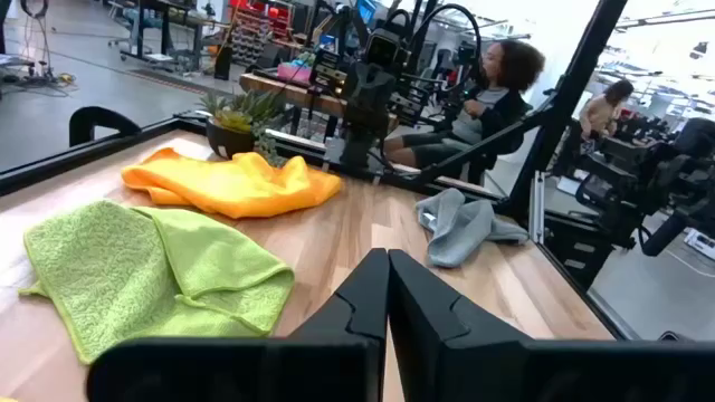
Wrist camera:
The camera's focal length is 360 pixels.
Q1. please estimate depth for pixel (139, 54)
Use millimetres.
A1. It's 4875 millimetres away.

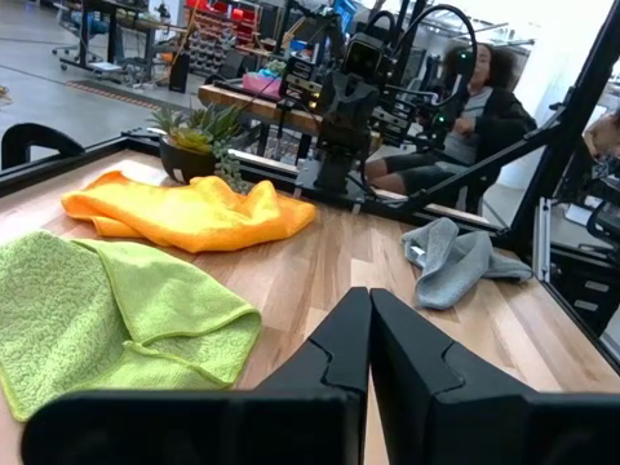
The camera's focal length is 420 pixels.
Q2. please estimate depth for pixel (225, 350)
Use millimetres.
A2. It's 344 millimetres away.

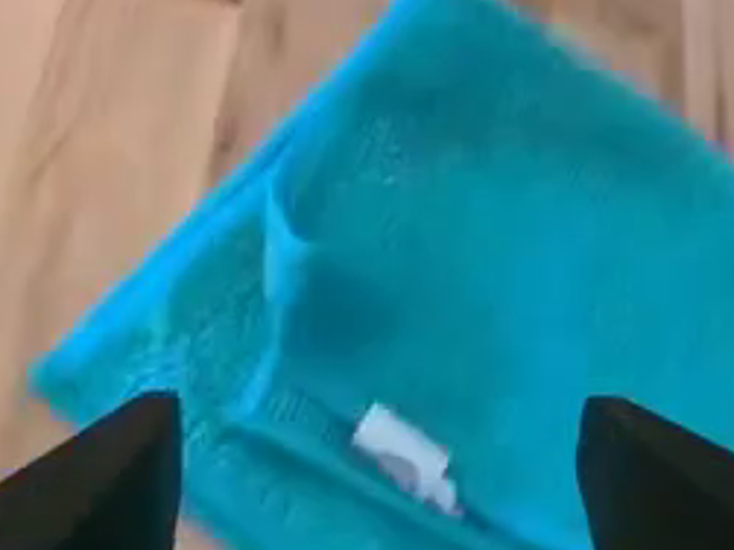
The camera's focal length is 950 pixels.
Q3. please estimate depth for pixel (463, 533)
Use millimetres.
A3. It's 209 millimetres away.

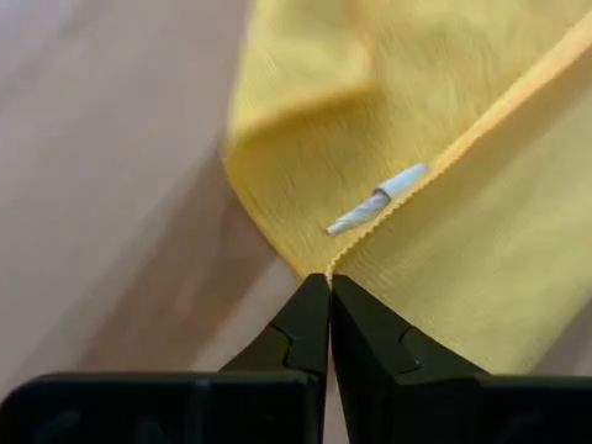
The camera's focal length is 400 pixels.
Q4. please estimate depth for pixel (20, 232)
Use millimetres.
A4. It's 133 millimetres away.

